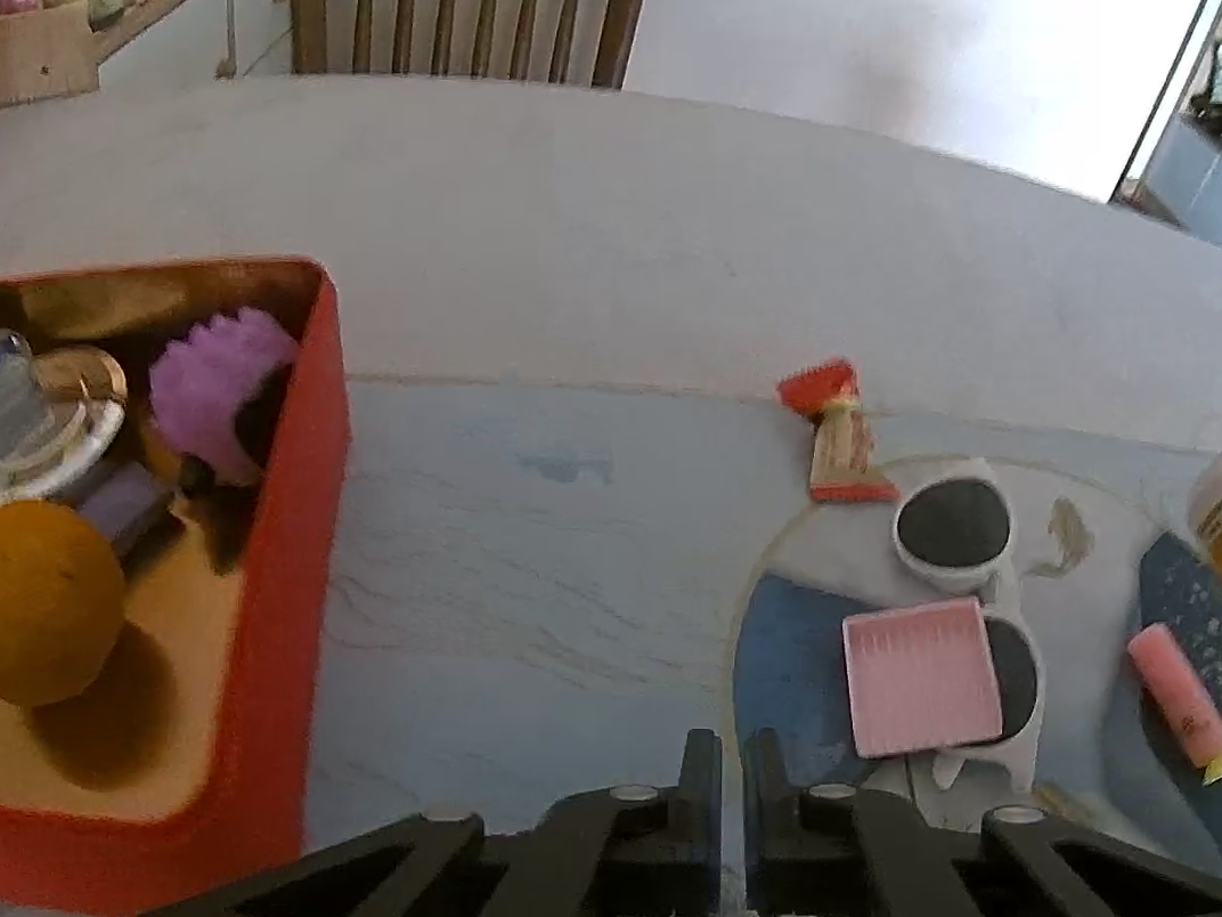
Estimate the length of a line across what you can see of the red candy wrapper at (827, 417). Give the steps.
Physical size ≈ 5.3 cm
Opposite edges: (810, 368), (856, 501)
Size in pixels = √((856 - 810)² + (501 - 368)²) = 141 px
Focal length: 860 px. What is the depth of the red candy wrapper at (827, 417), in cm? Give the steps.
Depth = focal length × physical size / size in pixels = 860 × 5.3 / 141 = 32.3 cm
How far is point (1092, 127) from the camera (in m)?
1.189
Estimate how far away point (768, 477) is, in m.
0.302
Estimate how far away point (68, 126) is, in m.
0.385
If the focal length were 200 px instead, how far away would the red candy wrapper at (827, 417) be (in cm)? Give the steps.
Depth = focal length × physical size / size in pixels = 200 × 5.3 / 141 = 7.5 cm
